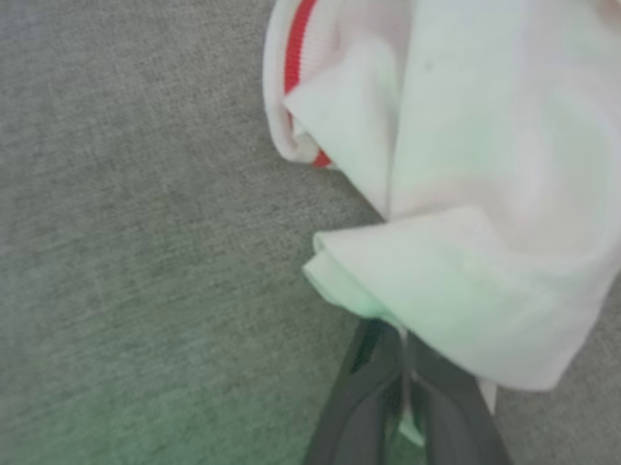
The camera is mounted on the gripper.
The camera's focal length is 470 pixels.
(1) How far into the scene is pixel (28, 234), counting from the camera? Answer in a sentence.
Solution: Pixel (28, 234) has a depth from the camera of 12 centimetres.
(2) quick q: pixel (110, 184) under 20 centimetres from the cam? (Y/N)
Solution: Y.
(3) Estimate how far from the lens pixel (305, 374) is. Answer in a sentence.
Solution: Looking through the camera, pixel (305, 374) is about 10 centimetres away.
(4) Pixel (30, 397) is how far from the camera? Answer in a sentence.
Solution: The picture puts pixel (30, 397) at a depth of 11 centimetres.
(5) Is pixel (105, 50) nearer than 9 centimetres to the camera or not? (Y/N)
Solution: N.
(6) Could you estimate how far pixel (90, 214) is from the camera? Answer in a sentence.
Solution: The distance between the lens and pixel (90, 214) is 12 centimetres.
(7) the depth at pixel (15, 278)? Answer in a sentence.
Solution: Along the camera's viewing axis, pixel (15, 278) is 11 centimetres out.
